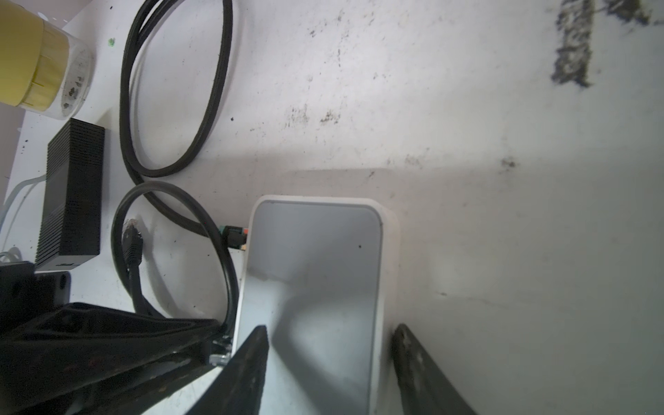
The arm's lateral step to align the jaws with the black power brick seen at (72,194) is 25.3 cm to the left.
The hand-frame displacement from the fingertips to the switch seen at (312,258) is 0.7 cm to the left, 2.6 cm up and 1.4 cm forward.
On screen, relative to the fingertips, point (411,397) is lower.
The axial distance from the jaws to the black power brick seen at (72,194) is 14.9 cm.
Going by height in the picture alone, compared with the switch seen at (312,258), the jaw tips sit lower.
